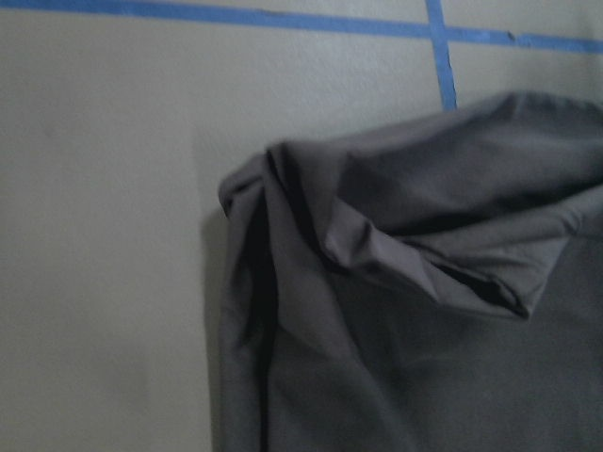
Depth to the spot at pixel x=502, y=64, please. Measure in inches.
10.2

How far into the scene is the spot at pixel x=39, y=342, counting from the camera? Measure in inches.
6.9

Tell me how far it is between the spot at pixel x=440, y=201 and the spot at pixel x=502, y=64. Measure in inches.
4.2

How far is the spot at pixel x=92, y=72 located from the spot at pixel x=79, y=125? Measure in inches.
1.1

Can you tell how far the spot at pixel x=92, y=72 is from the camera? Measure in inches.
8.0

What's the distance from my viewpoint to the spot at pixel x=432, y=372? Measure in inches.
8.1

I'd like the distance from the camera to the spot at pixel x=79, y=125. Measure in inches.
7.8

